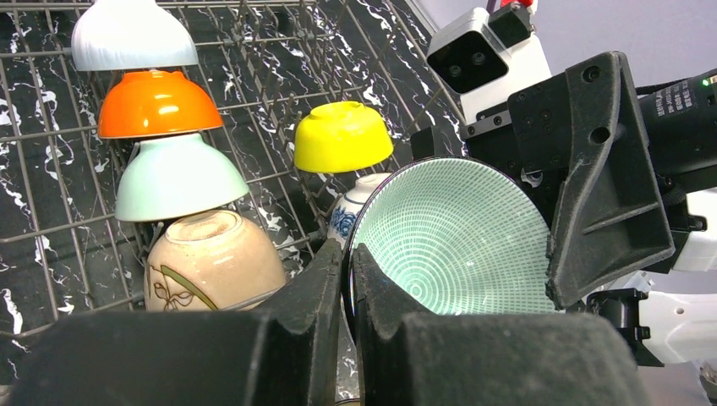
Operator: In this photo, does point [168, 259] lie less than 0.5 m from the point the shot was taken from? Answer in JSON.
Robot: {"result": true}
Operator: When you look at this photo, can you tell me which of the two, point [684, 101] or point [630, 203], is positioned farther away from the camera that took it? Answer in JSON.
Robot: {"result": "point [684, 101]"}
Operator: In terms of depth, which comes first from the camera: point [245, 304] or point [465, 188]? Answer in JSON.
Robot: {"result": "point [465, 188]"}
Operator: What is the depth value of point [498, 293] (meters)? Answer in JSON.
Robot: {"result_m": 0.184}
Operator: distance camera point [516, 136]
(in meters) Answer in JSON.
Robot: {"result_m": 0.221}
